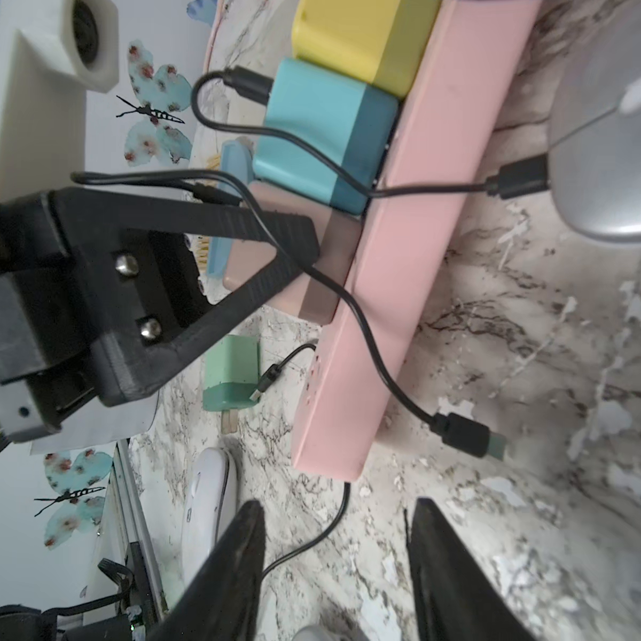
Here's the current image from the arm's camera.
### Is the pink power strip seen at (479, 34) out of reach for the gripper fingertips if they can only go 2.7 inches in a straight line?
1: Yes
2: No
1

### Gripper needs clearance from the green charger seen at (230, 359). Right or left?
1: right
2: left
1

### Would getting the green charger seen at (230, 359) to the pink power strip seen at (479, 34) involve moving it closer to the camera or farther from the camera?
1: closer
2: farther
1

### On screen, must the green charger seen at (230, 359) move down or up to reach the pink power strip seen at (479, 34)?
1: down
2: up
2

